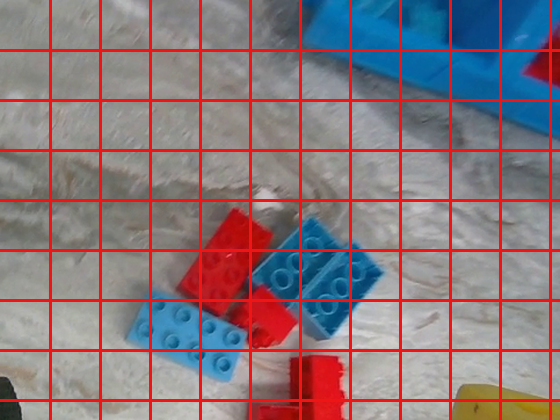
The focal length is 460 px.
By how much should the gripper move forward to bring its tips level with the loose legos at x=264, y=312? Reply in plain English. Around 0.153m to go.
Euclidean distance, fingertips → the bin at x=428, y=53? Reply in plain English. It measures 0.336m.
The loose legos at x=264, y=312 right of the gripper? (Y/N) Y.
